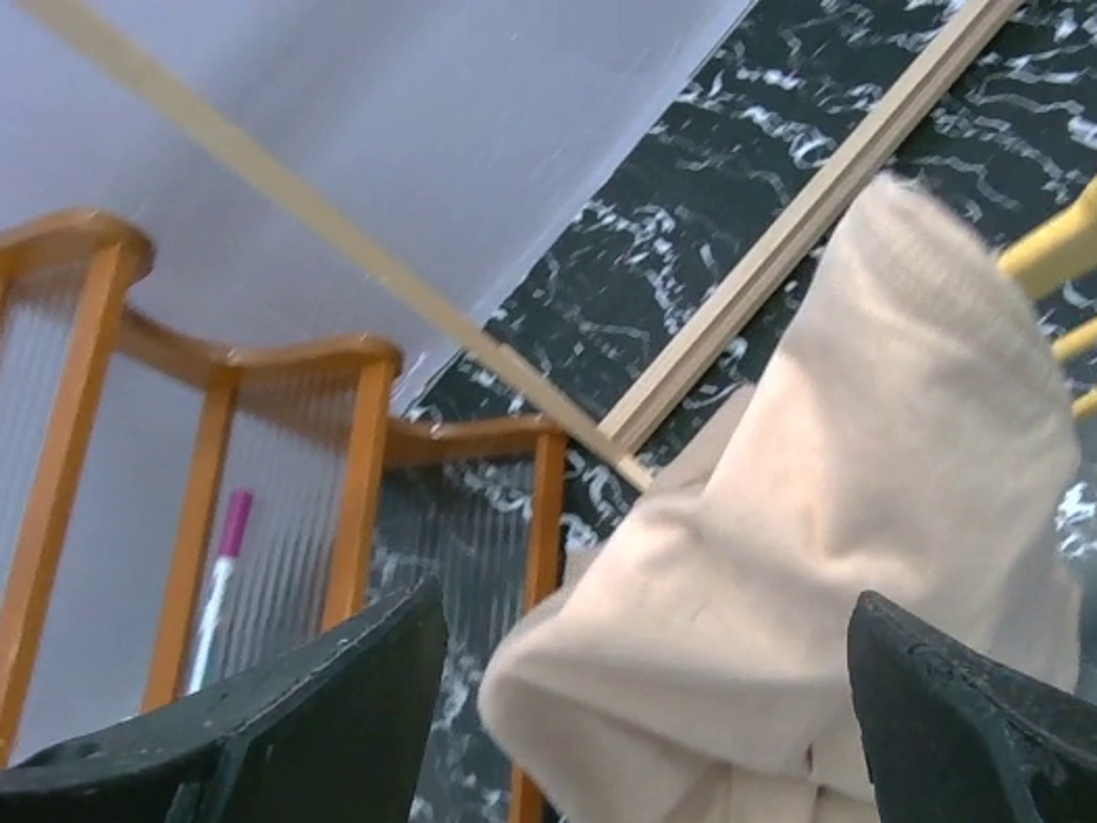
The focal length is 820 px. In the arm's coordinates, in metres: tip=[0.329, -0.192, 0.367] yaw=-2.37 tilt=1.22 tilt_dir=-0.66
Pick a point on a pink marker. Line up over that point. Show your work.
Pink marker: pixel (238, 505)
Spot straight below the gripper: (753, 669)
Gap right in the picture ≈ -0.331 m
Gap up in the picture ≈ 0.121 m
Picture right, in the arm's axes = (cos(yaw), sin(yaw)) = (cos(-2.37), sin(-2.37)) = (-0.717, -0.697)
Picture up, in the arm's axes = (-sin(yaw), cos(yaw)) = (0.697, -0.717)
Move = gap right × picture right + gap up × picture up = -0.331 × (-0.717, -0.697) + 0.121 × (0.697, -0.717) = (0.322, 0.144) m
Target = tip + move = (0.329, -0.192) + (0.322, 0.144) = (0.651, -0.048) m
Distance to move = √(0.322² + 0.144²) = 0.353 m
Lined up already (within 0.02 m)? 0.353 ≥ 0.02, so no
